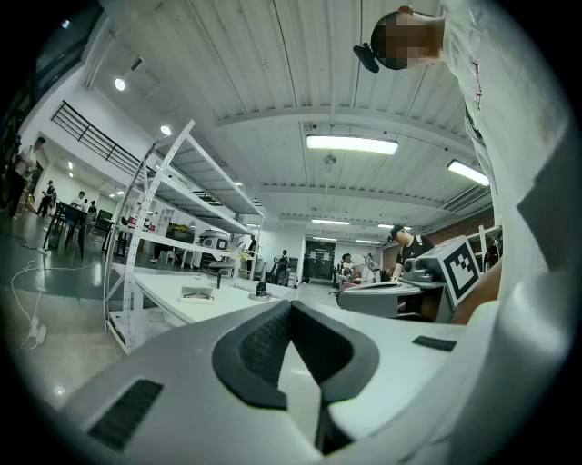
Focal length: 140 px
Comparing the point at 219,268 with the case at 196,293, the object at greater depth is the point at 219,268.
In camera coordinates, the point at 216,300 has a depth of 0.6 meters.
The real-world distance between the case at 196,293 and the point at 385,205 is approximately 4.2 meters.
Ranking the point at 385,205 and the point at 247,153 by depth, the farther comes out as the point at 385,205.
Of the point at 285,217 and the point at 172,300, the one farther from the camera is the point at 285,217.
